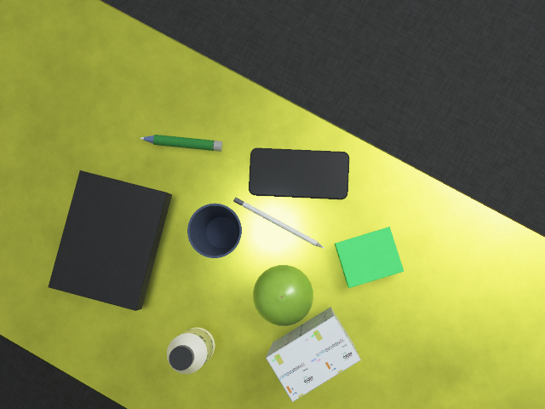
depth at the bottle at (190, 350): 901 mm
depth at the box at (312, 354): 862 mm
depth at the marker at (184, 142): 1031 mm
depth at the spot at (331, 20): 1889 mm
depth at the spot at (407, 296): 1013 mm
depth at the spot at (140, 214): 1005 mm
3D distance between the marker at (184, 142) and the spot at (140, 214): 121 mm
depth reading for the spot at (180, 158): 1045 mm
